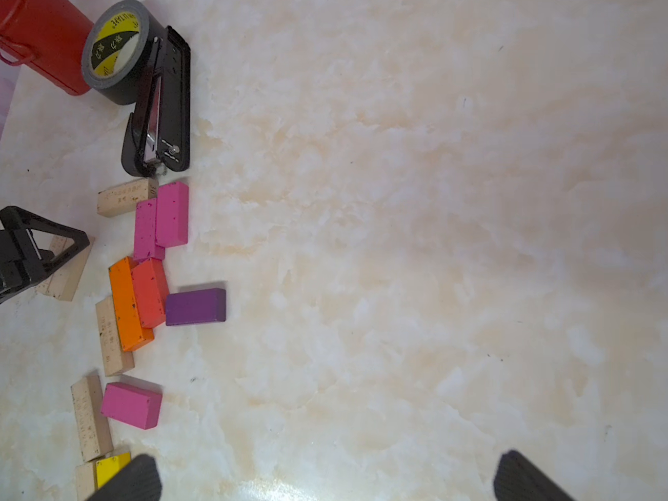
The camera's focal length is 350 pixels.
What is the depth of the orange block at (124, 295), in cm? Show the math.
Physical size ≈ 9.0 cm
Edges: (115, 263), (139, 347)
Size in the image = sqrt((139 - 115)^2 + (347 - 263)^2) = 87 px
Distance = focal length * physical size / size in the image = 350 * 9.0 / 87 = 36.2 cm
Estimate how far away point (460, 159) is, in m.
0.28
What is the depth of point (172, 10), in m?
0.42
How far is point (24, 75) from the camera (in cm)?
51.9
